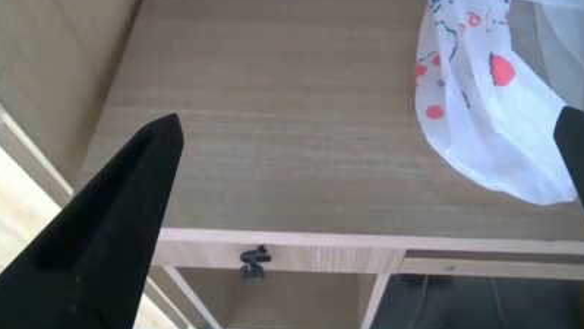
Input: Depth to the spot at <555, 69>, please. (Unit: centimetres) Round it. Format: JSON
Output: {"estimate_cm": 52}
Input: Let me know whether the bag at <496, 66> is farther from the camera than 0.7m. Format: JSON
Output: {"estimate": false}
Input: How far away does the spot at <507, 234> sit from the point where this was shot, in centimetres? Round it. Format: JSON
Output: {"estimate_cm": 43}
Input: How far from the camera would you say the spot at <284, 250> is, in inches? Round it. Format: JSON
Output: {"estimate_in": 20}
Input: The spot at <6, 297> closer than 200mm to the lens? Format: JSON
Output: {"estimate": true}
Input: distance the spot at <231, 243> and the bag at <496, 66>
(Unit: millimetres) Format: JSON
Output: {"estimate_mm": 280}
